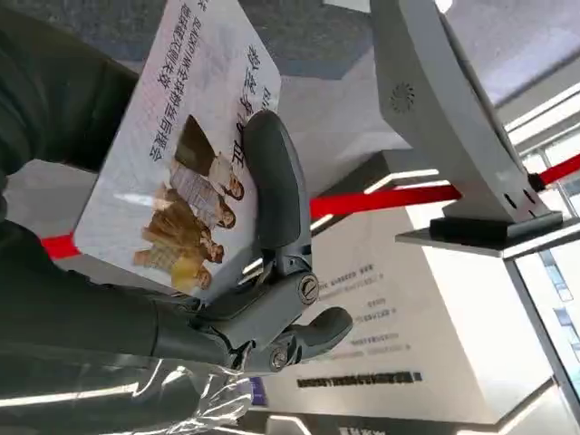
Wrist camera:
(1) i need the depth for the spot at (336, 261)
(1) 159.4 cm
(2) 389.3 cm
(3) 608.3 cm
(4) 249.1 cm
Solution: (2) 389.3 cm
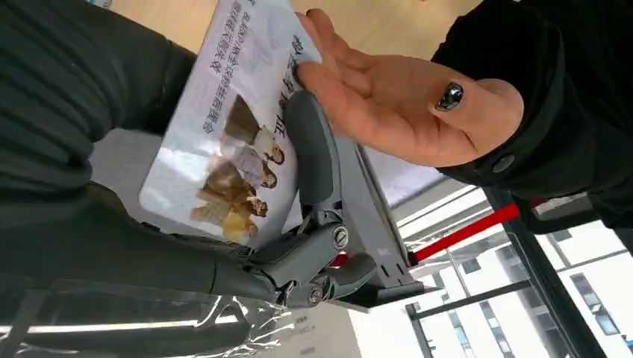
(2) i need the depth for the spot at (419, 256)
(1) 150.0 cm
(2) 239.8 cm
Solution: (1) 150.0 cm
